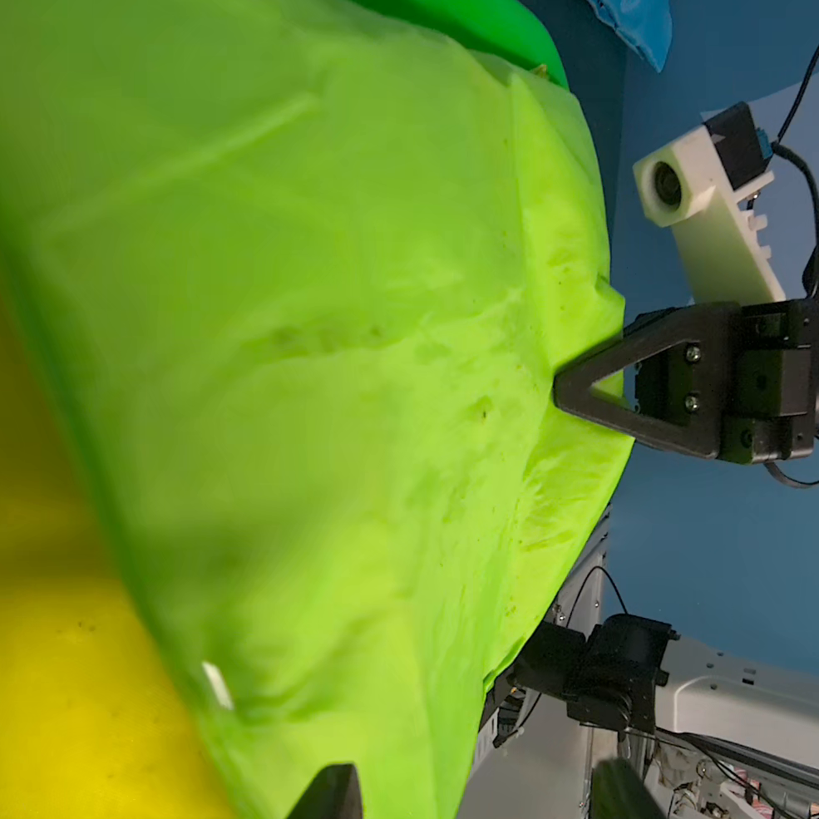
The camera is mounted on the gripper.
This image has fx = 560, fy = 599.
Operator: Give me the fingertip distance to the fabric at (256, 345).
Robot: 79 millimeters
